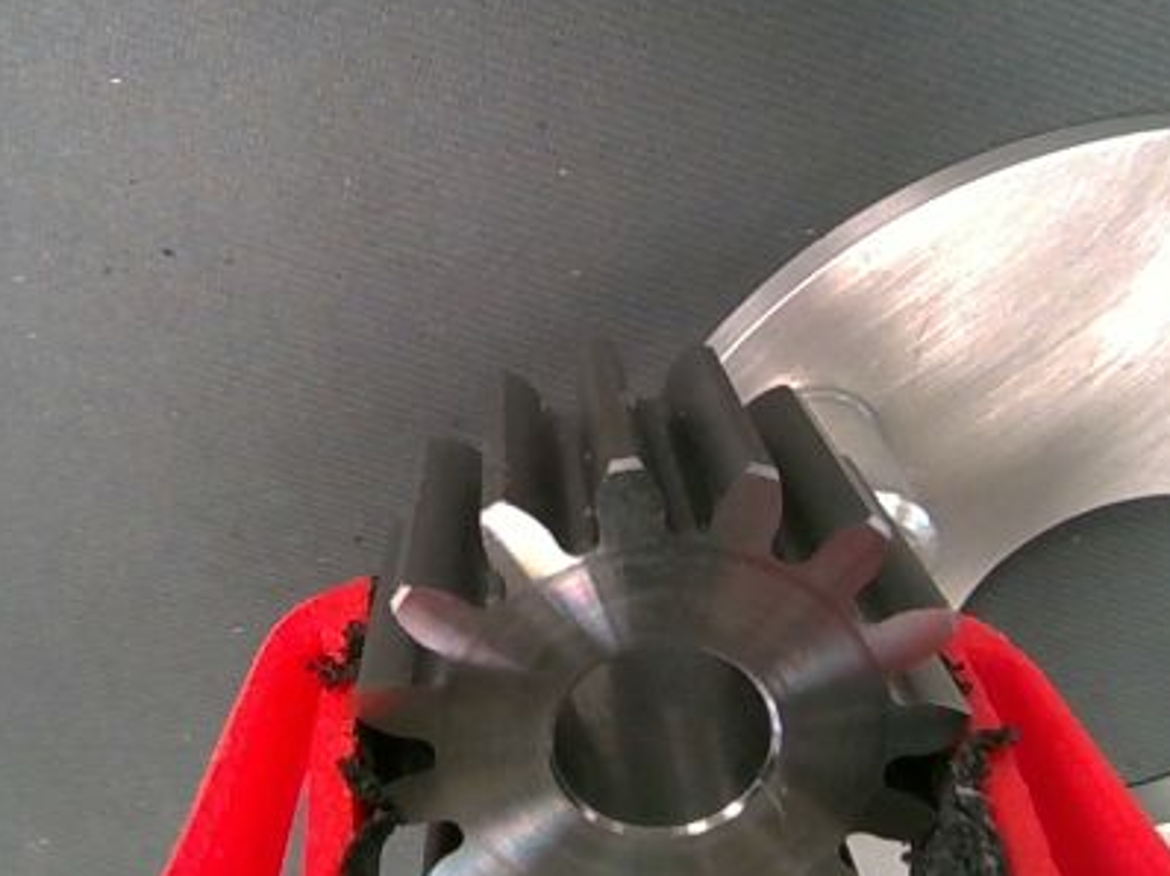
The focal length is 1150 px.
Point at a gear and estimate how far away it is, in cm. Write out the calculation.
Pixel: (659, 706)
Edge pixels: (433, 748), (914, 556)
Apparent span = √((914 - 433)² + (748 - 556)²) = 518 px
Actual span ≈ 3.6 cm
Distance = focal length × actual span / apparent span = 1150 × 3.6 / 518 = 8.0 cm
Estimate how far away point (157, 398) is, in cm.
13.8
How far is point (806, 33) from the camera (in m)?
0.122
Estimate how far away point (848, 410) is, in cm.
12.9
